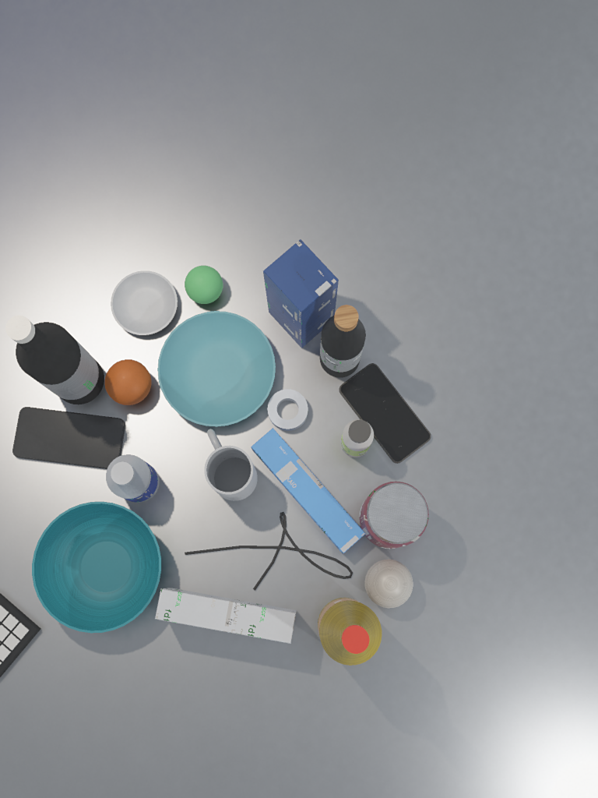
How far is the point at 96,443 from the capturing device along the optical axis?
137.6 cm

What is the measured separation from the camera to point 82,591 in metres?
1.340

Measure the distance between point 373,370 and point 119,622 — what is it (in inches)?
19.92

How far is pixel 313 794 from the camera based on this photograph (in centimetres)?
129.5

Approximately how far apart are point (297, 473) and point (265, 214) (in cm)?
40.5

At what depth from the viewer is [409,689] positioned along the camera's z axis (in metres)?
1.319

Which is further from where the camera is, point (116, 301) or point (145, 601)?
point (116, 301)

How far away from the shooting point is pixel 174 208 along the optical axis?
4.756 feet

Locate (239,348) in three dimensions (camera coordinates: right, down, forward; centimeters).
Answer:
(-8.8, -7.5, 140.5)

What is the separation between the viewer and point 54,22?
4.945 ft

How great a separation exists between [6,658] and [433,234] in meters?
0.873

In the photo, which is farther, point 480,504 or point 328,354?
point 480,504

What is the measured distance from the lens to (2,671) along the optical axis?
4.313 feet

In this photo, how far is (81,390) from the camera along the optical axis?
132.5 centimetres

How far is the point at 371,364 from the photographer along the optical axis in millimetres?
1395

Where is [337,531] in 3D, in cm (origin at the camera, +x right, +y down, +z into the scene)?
(5.4, 18.4, 132.1)

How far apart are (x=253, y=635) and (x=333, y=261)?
56.4cm

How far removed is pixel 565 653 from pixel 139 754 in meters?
0.609

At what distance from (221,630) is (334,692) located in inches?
7.86

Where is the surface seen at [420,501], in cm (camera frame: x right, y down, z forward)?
(15.9, 13.4, 124.1)
